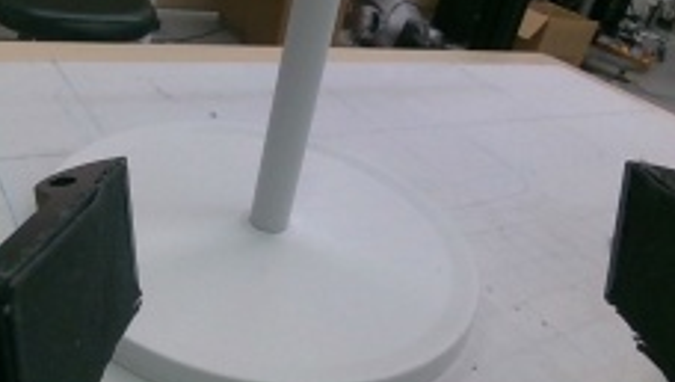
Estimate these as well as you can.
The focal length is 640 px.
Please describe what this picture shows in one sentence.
Two dark gripper fingers frame a white, round-based object with an upright pole, which stands on a white tabletop in a cluttered room.
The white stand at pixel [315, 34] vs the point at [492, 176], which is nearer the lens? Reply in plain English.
The white stand at pixel [315, 34] is nearer.
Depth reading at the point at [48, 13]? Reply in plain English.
Depth: 1.138 metres.
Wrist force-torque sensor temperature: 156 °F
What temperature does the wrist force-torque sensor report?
156 °F
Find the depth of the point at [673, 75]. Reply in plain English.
Close to 3.691 metres.
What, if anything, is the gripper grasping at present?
Nothing.
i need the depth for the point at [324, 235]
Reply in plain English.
Estimated at 0.318 metres.
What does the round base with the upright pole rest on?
The round base rests on the white tabletop.
